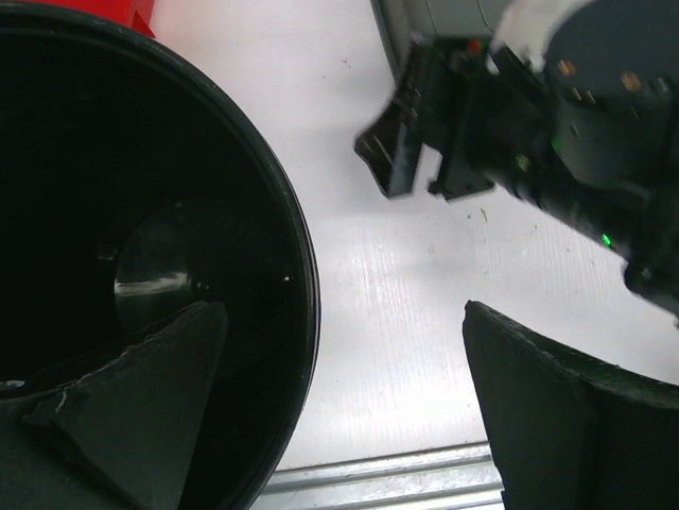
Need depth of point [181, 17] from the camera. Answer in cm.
43 cm.

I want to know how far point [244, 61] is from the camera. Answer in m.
0.43 m.

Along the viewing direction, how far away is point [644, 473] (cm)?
6 cm.

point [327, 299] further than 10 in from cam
Yes.

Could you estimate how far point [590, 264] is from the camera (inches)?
17 in.

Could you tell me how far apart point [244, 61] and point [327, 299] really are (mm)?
261 mm.

